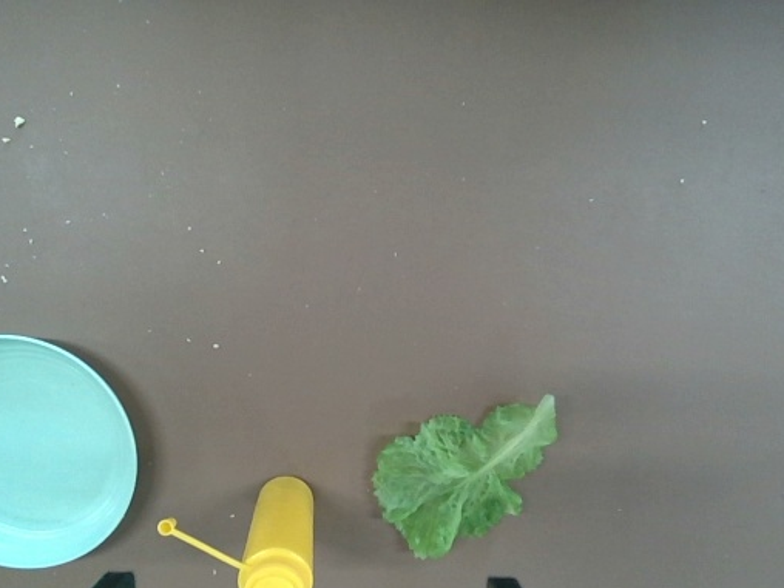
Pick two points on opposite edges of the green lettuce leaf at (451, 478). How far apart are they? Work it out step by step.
True span ≈ 15.8 cm
Edges: (383, 513), (554, 427)
Apparent span = sqrt((554 - 383)^2 + (513 - 427)^2) = 191 px
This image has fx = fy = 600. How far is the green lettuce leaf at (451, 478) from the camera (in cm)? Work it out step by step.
Distance = focal length * true span / apparent span = 600 * 15.8 / 191 = 49.6 cm
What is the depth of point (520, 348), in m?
0.49
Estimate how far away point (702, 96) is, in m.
0.46
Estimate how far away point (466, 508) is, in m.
0.51
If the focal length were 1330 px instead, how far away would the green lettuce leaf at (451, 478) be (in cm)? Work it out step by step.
Distance = focal length * true span / apparent span = 1330 * 15.8 / 191 = 110.0 cm
